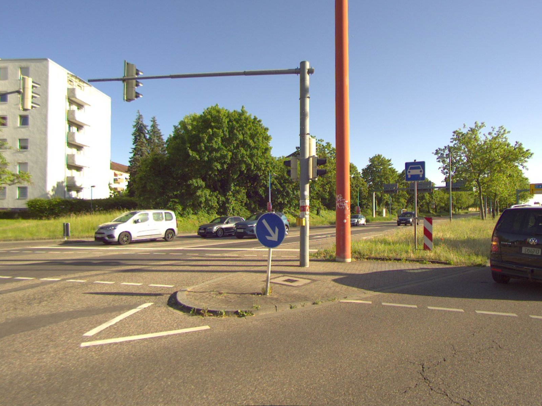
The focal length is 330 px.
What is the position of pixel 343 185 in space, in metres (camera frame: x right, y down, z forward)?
(2.12, -0.48, 9.77)

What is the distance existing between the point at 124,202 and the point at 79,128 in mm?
13743

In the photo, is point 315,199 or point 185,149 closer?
point 185,149

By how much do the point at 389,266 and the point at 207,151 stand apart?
27584 mm

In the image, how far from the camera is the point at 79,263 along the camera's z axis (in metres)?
9.98

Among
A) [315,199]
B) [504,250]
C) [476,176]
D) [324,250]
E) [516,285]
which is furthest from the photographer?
[315,199]

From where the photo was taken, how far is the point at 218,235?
2270 cm

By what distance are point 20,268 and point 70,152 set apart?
1623 inches

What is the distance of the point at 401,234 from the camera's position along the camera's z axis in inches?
571

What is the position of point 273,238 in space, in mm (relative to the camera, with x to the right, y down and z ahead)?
(38, 575, 5682)

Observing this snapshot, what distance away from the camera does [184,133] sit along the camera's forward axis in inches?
1486

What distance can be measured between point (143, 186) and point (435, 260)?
101 ft

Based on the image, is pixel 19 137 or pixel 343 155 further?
pixel 19 137

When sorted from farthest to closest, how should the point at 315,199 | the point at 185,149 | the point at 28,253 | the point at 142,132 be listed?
the point at 142,132 → the point at 315,199 → the point at 185,149 → the point at 28,253

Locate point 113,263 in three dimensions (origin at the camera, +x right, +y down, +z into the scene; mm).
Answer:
(-4671, 1714, 9970)

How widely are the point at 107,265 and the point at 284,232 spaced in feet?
20.6

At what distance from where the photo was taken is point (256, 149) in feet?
118

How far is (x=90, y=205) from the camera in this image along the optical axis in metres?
37.1

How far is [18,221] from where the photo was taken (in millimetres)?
30678

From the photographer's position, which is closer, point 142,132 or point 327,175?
point 327,175

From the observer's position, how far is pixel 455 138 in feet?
127

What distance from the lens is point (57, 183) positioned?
4209 cm

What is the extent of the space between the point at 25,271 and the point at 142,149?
57632mm
